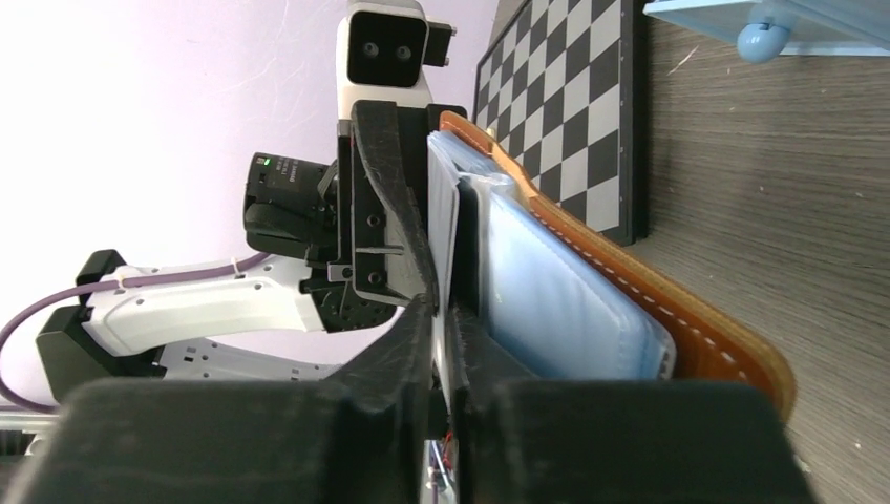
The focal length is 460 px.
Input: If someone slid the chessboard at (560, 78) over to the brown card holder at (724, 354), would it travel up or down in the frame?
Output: down
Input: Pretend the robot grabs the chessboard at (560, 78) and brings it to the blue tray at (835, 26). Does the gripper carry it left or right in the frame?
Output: right
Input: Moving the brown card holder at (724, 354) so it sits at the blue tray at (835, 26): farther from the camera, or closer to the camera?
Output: farther
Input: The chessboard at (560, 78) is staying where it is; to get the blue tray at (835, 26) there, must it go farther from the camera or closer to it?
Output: farther
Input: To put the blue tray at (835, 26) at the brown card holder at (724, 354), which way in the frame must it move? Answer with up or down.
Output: down
